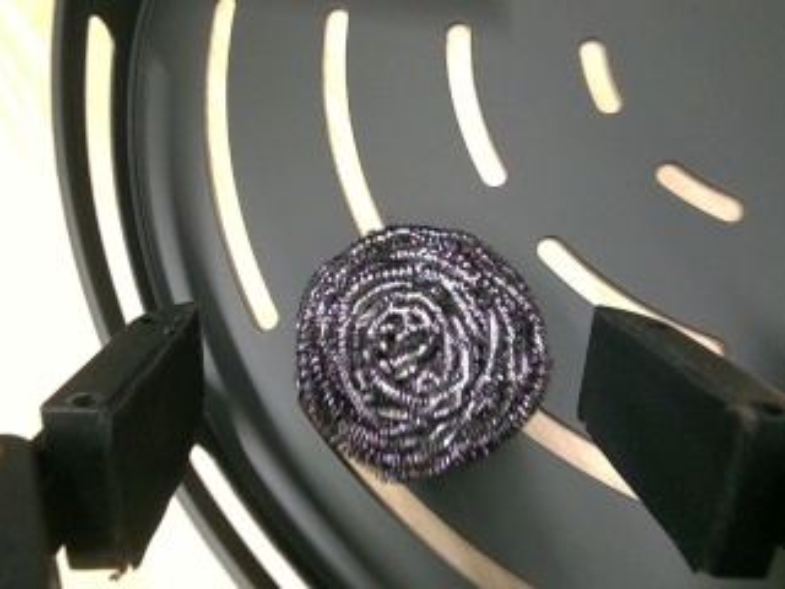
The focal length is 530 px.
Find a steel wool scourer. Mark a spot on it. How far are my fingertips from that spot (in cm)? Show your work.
Where the fingertips would meet: at (381, 335), depth ≈ 11.2 cm
Steel wool scourer: at (420, 347), depth ≈ 11.4 cm
Forward = object depth − fingertip depth = 11.4 − 11.2 = 0.2 cm
Right of the fingertips ≈ 0.8 cm
Down from the fingertips ≈ 0.3 cm
Straight-line distance = √(forward² + right² + down²) = √(0.2² + 0.8² + 0.3²) = 0.9 cm
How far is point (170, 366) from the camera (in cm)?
8.3
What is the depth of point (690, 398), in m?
0.07
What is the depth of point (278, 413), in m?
0.15
